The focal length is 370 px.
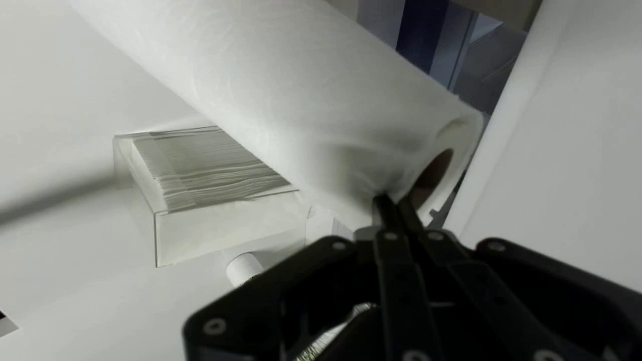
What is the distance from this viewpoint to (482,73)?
0.89 meters

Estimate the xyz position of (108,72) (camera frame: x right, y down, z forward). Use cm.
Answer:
(-27.6, -14.0, 47.2)

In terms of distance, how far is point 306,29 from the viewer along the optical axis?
0.16 m

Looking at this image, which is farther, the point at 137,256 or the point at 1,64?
the point at 137,256

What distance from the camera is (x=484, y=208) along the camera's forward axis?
0.58 metres

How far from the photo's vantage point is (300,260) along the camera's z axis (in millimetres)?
111

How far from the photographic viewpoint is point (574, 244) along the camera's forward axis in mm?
495

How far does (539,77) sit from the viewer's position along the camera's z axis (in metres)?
0.44

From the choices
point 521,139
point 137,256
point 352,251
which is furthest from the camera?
point 137,256

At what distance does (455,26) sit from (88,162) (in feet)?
2.16

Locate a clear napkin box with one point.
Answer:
(210, 166)

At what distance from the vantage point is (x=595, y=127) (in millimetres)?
419

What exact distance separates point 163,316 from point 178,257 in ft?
1.53

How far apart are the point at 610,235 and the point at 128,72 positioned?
65.0 cm

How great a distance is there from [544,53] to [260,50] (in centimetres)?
39.6

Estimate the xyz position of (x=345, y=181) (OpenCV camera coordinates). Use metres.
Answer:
(0.010, 0.000, 0.170)

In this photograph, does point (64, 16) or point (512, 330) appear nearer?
point (512, 330)

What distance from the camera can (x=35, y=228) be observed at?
0.54 meters
